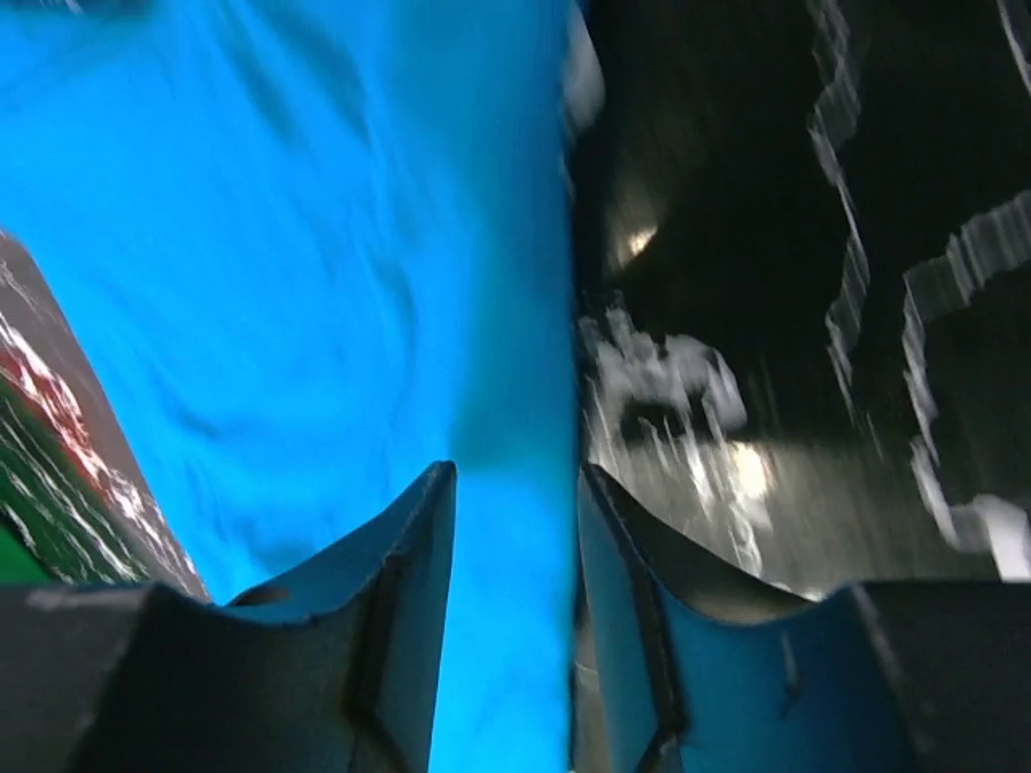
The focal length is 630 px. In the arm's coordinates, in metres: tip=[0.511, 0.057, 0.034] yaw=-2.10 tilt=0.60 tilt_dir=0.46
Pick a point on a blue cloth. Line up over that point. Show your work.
Blue cloth: pixel (284, 208)
Where the gripper would land: (544, 442)
Error right in the picture ≈ -0.078 m
Error up in the picture ≈ 0.050 m
Picture right, in the arm's axes = (cos(yaw), sin(yaw)) = (cos(-2.10), sin(-2.10)) = (-0.505, -0.863)
Picture up, in the arm's axes = (-sin(yaw), cos(yaw)) = (0.863, -0.505)
Move = error right × picture right + error up × picture up = -0.078 × (-0.505, -0.863) + 0.050 × (0.863, -0.505) = (0.083, 0.042) m
Goal = tip + move = (0.511, 0.057) + (0.083, 0.042) = (0.594, 0.099) m
Length of the move = √(0.083² + 0.042²) = 0.093 m
Lined up before the move (within 0.02 m)? 0.093 ≥ 0.02, so no
